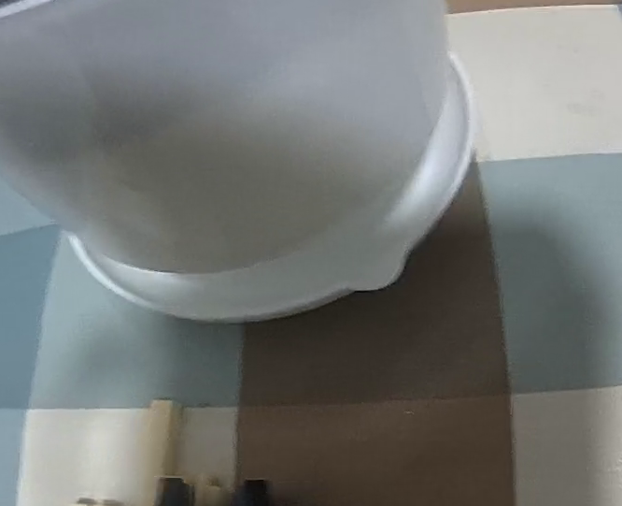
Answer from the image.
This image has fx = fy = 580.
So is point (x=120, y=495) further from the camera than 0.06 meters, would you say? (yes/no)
Yes.
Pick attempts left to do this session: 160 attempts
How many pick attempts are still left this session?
160 attempts
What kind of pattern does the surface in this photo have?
It has a pattern of large checks in different colours.
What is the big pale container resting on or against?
It is against a white, round-edged piece that looks like a lid or saucer.
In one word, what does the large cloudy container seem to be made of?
Plastic
